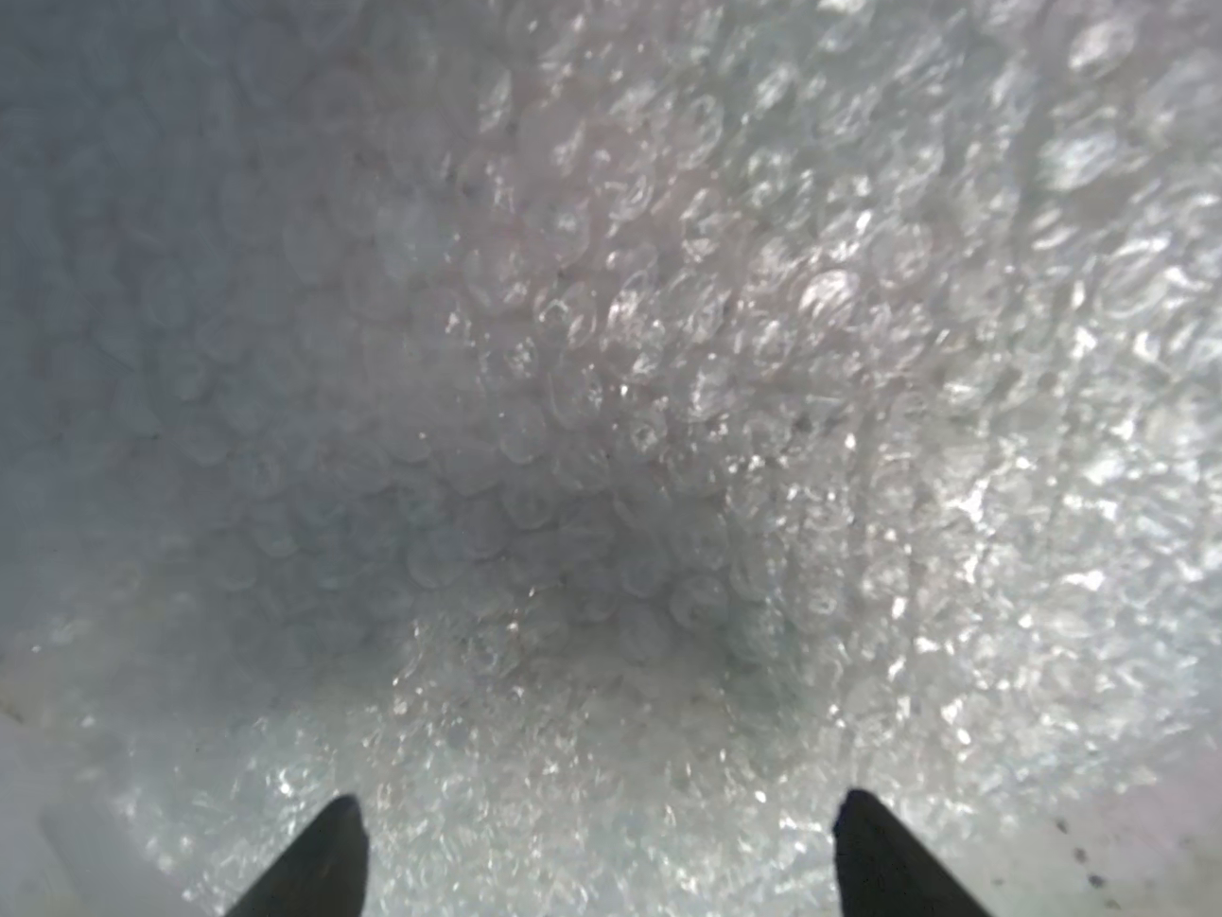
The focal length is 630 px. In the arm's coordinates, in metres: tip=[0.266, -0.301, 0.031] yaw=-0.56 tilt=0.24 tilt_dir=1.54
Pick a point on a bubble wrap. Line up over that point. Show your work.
Bubble wrap: at (629, 341)
Spot straight below the gripper: (612, 719)
Error right in the image ≈ 0.003 m
Error up in the image ≈ 0.062 m
Image right, in the arm's axes = (cos(yaw), sin(yaw)) = (cos(-0.56), sin(-0.56)) = (0.847, -0.531)
Image up, in the arm's axes = (-sin(yaw), cos(yaw)) = (0.531, 0.847)
Move = error right × image right + error up × image up = 0.003 × (0.847, -0.531) + 0.062 × (0.531, 0.847) = (0.035, 0.051) m
New position = tip + move = (0.266, -0.301) + (0.035, 0.051) = (0.301, -0.250) m
Distance to move = √(0.035² + 0.051²) = 0.062 m
Lined up already (within 0.02 m)? 0.062 ≥ 0.02, so no
